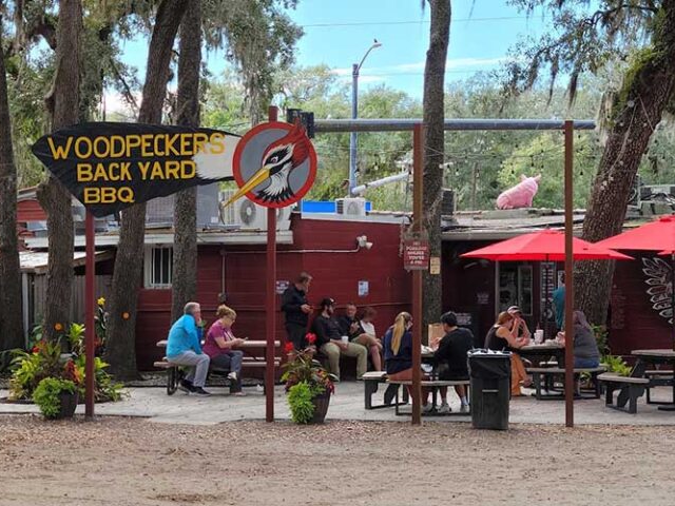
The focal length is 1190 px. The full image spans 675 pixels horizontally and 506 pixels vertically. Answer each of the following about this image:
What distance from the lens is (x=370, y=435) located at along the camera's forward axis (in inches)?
482

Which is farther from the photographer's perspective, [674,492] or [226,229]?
[226,229]

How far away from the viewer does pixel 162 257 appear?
2084 centimetres

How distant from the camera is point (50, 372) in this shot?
14026mm

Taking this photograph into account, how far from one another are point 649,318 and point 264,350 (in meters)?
6.29

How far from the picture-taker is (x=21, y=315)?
66.7 feet

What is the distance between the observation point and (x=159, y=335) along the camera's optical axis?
20.5m

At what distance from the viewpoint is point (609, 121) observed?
17.7 metres

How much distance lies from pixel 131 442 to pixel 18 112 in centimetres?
1382

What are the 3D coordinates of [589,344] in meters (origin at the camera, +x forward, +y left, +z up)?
(15.15, -3.19, -1.16)

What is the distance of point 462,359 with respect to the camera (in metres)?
14.0

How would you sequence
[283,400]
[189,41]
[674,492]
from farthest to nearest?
1. [189,41]
2. [283,400]
3. [674,492]

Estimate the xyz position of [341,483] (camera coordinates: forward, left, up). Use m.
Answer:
(9.45, -0.03, -1.83)

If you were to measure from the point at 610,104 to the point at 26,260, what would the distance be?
11.0 metres

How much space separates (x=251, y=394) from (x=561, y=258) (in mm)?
5049

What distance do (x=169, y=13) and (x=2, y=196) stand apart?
15.1 feet

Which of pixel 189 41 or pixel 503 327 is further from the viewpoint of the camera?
pixel 189 41

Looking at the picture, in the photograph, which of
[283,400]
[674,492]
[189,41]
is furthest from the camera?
[189,41]

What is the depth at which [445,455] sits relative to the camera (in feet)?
35.8

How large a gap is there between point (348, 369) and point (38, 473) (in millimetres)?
9523

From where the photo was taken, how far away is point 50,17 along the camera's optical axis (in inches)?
959

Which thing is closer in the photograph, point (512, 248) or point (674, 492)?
point (674, 492)

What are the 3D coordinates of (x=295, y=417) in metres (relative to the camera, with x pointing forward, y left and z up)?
(13.04, 0.46, -1.80)
